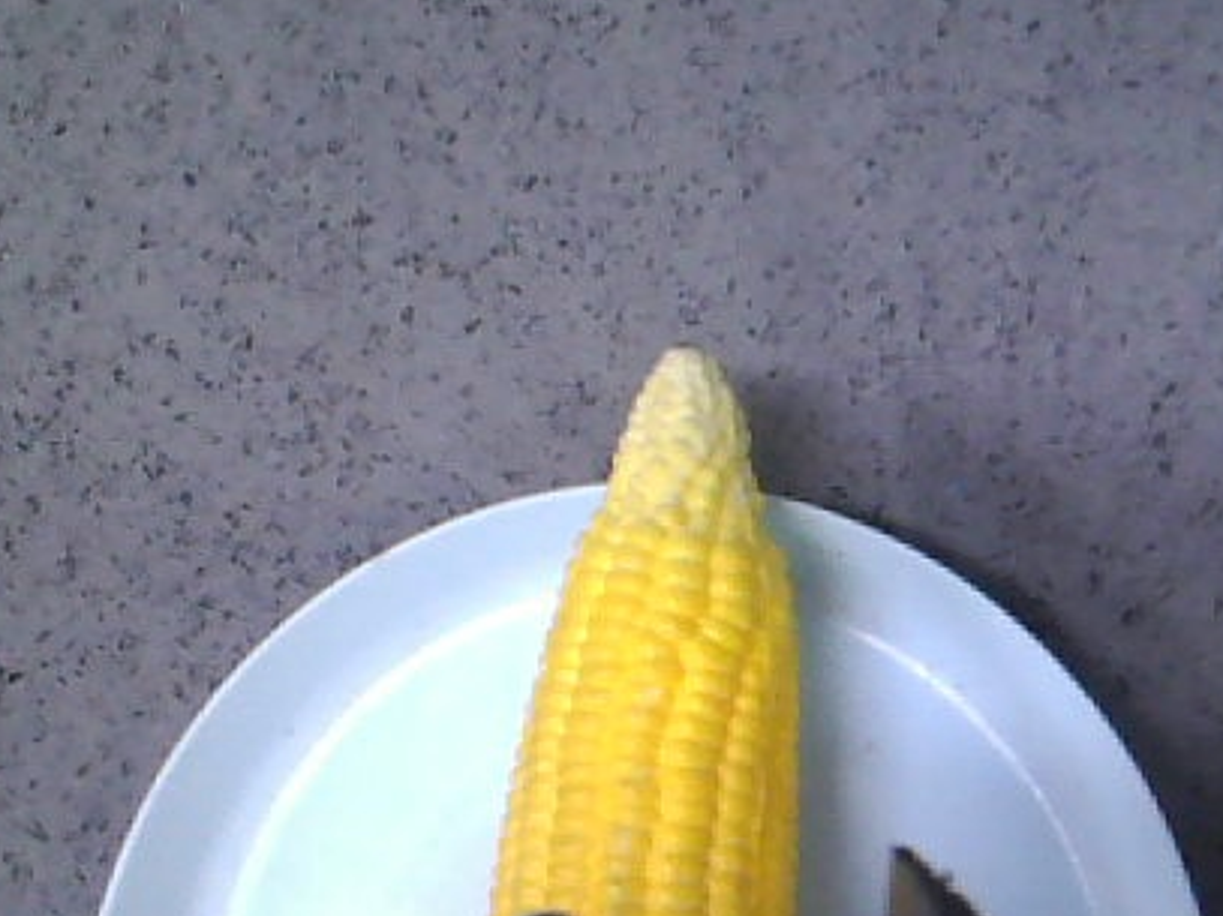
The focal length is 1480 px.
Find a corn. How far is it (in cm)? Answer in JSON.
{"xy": [650, 809], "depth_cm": 21.3}
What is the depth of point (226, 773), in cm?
26.3
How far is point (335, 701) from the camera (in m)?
0.268
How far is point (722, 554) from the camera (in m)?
0.226
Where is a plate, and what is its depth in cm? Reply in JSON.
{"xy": [295, 899], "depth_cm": 26.7}
